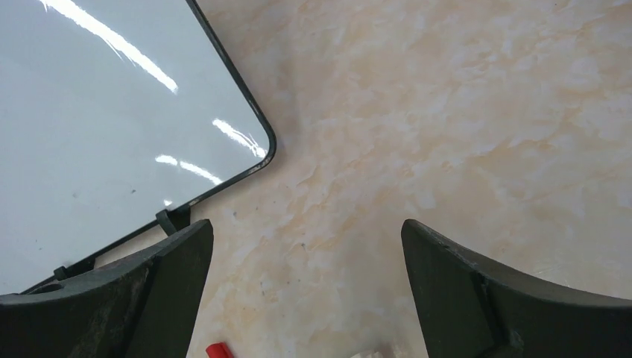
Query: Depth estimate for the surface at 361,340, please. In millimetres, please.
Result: 225 mm.
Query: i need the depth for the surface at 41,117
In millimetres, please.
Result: 293 mm.
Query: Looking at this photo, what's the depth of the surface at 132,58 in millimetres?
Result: 264 mm.
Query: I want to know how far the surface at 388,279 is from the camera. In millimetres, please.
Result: 232 mm.
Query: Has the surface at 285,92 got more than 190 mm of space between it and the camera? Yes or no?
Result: Yes.
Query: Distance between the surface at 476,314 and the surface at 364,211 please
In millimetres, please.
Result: 179 mm.
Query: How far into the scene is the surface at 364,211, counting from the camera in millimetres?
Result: 259 mm.
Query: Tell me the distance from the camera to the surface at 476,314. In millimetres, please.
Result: 81 mm.
